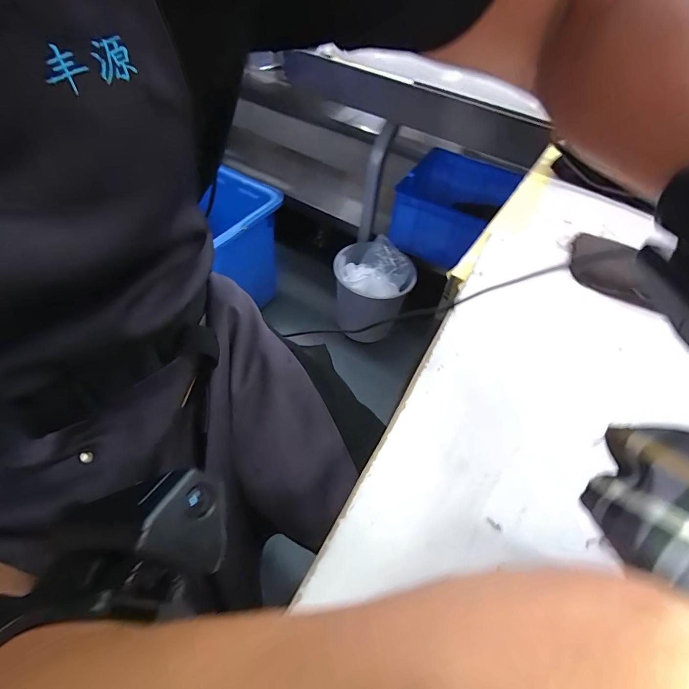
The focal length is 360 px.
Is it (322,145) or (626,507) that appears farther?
(322,145)

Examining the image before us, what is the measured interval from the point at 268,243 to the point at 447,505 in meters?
1.052

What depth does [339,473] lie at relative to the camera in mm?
341

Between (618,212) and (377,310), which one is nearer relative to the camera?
(618,212)

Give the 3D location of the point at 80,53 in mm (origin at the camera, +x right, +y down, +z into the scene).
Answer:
(-120, -133, 164)

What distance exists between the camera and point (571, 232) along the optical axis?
53.7 centimetres

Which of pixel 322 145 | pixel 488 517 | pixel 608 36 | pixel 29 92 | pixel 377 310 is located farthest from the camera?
pixel 322 145

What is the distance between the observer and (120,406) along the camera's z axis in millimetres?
306

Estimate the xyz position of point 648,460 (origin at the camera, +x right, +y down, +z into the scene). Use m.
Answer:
(0.109, 0.041, 0.129)

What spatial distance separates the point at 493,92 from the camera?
0.839 meters

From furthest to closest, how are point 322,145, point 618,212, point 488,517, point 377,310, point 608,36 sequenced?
point 322,145 > point 377,310 > point 618,212 > point 488,517 > point 608,36

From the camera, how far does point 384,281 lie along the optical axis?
1.121 metres

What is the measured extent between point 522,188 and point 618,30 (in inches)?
16.77

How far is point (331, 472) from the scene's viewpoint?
0.342 meters

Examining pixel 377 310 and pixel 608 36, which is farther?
pixel 377 310

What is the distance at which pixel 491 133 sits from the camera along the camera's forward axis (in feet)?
3.196

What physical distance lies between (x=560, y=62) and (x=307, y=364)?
32.3 cm

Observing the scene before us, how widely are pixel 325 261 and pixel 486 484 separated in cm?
139.4

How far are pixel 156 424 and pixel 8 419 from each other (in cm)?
10.4

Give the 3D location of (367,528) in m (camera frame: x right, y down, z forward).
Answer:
(0.016, 0.127, 0.249)

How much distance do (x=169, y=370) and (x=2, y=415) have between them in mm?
122

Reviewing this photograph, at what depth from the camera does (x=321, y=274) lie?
158.9cm

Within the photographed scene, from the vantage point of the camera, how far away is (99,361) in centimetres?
29.0
